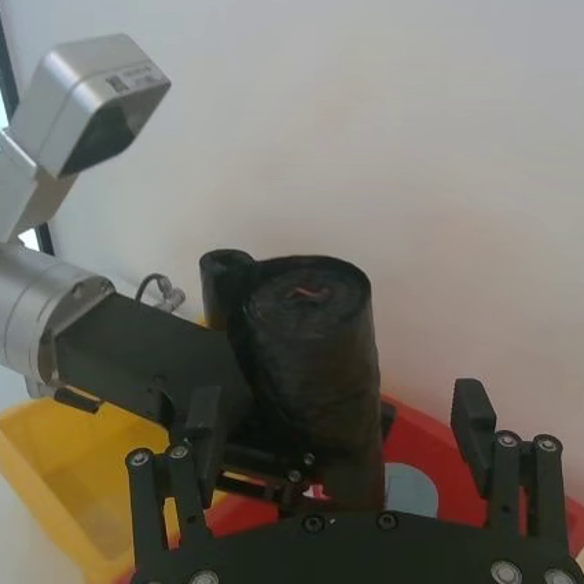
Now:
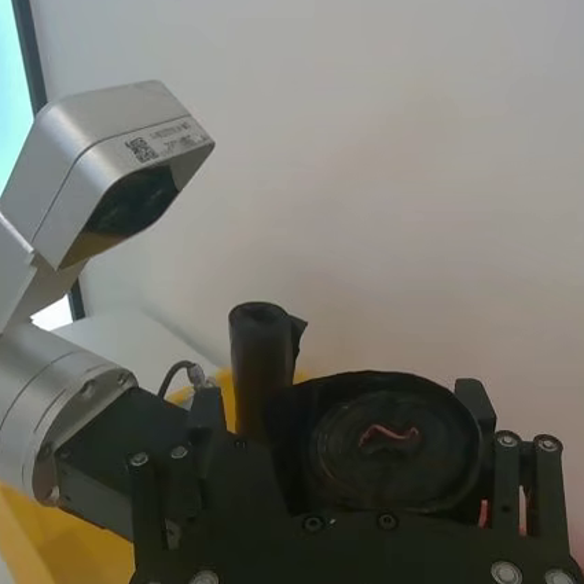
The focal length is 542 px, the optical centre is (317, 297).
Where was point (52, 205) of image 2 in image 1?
[52, 127]
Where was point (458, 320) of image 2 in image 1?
[401, 257]
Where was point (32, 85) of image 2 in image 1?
[0, 55]
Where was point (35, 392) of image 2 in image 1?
[34, 292]
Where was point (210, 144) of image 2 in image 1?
[167, 84]
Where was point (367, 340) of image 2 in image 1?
hidden
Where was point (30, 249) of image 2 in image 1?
[34, 164]
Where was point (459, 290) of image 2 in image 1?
[401, 229]
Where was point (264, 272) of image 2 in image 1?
[231, 226]
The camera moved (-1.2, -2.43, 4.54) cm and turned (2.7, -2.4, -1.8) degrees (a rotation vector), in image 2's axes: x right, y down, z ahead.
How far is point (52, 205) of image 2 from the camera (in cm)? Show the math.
In image 1: (52, 127)
Lens distortion: small
Without the rotation = (52, 127) rotated by (-2.7, 2.4, 1.8) degrees = (88, 150)
Disparity in y = 150 - 205 = -55 px
Pixels from centre = 150 - 297 = -147 px
Depth = (focal length · move down - pixels from centre · move ahead) / disparity = (542 · (-2.43) - (-147) · 4.54) / (-55) = (-1317.06 - (-667.38)) / (-55) = -649.68 / (-55) = 11.8 cm
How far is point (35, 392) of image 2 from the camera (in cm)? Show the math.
In image 1: (34, 292)
Lens distortion: small
Without the rotation = (34, 292) rotated by (-2.7, 2.4, 1.8) degrees = (62, 309)
Disparity in y = 309 - 392 = -83 px
Pixels from centre = 309 - 297 = 12 px
Depth = (focal length · move down - pixels from centre · move ahead) / disparity = (542 · (-2.43) - 12 · 4.54) / (-83) = (-1317.06 - 54.48) / (-83) = -1371.54 / (-83) = 16.5 cm
